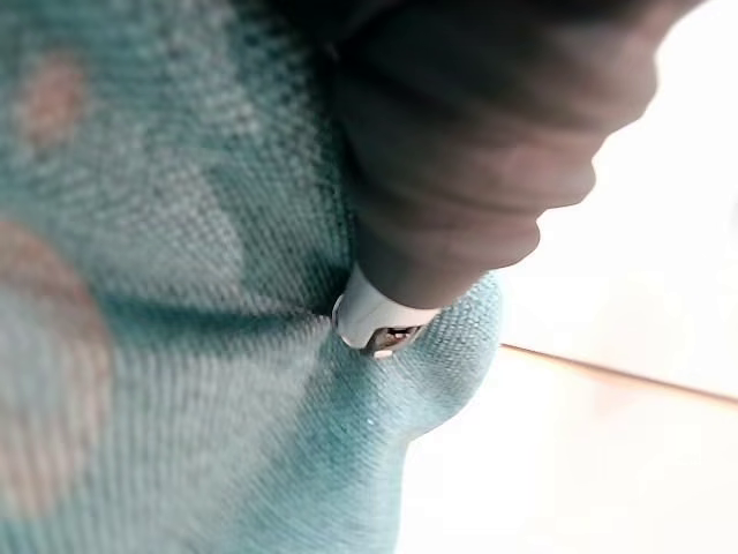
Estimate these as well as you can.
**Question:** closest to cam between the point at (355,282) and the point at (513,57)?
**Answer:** point at (513,57)

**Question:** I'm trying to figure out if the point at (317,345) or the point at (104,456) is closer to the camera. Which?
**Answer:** point at (104,456)

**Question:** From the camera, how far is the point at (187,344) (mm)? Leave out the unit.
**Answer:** 79

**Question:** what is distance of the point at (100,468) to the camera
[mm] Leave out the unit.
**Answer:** 72

